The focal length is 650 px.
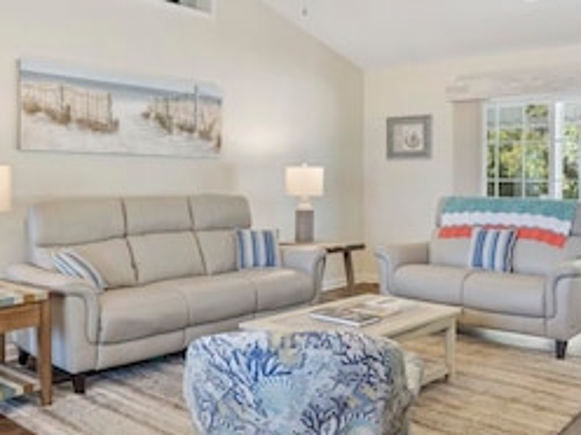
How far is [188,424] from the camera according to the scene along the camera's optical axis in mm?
3071

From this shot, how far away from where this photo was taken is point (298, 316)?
3515 millimetres

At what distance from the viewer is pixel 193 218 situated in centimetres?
489

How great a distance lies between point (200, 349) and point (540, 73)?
15.4 feet

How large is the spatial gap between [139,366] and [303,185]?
2.21 meters

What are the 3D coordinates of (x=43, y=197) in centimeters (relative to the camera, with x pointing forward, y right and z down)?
(442, -164, -14)

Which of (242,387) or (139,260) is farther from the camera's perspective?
(139,260)

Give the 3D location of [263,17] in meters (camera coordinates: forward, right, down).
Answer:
(5.76, -0.23, -1.80)

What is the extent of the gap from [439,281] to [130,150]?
2444mm

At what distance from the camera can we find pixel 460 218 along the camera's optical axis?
5075 mm

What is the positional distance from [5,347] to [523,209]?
143 inches

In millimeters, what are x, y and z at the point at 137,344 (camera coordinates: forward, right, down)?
(3772, -862, 712)

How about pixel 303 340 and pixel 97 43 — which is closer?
pixel 303 340

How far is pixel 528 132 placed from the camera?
590 centimetres

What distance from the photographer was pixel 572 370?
3827 mm

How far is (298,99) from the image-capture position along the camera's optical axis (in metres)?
6.16

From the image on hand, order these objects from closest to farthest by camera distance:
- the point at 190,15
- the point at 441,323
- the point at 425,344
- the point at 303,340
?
the point at 303,340 < the point at 441,323 < the point at 425,344 < the point at 190,15

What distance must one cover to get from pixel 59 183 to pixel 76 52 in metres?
0.91

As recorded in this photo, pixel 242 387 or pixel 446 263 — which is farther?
pixel 446 263

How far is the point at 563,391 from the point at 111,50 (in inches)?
145

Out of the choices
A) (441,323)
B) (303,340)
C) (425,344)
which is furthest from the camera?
(425,344)

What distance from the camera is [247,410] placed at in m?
1.75

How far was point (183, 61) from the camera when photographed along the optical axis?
514cm
